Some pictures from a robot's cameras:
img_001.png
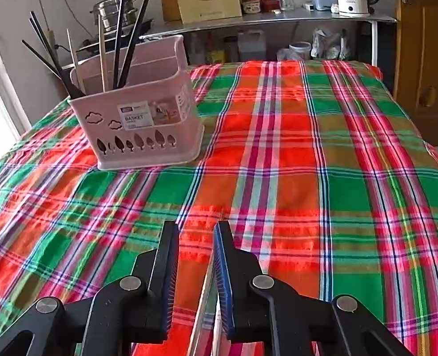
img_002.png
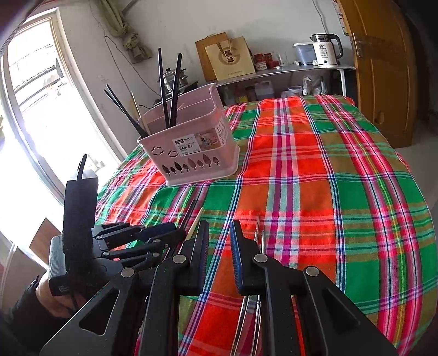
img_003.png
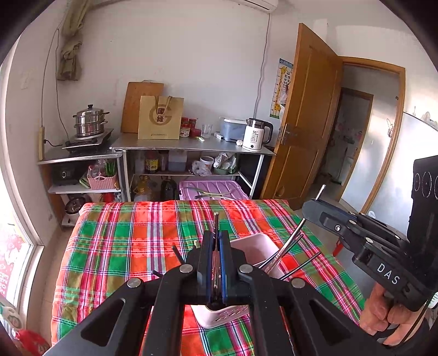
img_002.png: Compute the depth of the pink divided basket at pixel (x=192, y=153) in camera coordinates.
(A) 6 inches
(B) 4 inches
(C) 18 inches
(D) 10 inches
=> (D)
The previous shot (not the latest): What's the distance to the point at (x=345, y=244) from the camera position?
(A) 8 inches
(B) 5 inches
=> (B)
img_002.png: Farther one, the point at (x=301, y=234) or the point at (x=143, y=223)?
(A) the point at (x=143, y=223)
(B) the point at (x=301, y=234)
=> (A)
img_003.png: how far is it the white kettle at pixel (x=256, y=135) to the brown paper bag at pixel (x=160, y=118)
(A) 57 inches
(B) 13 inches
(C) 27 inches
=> (C)
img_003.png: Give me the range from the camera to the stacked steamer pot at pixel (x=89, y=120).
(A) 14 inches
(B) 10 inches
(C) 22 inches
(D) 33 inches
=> (D)
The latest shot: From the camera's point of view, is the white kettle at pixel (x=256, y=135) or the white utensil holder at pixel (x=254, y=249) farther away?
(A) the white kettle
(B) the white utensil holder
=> (A)
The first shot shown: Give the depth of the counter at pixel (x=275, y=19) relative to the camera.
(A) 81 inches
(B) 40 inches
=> (B)
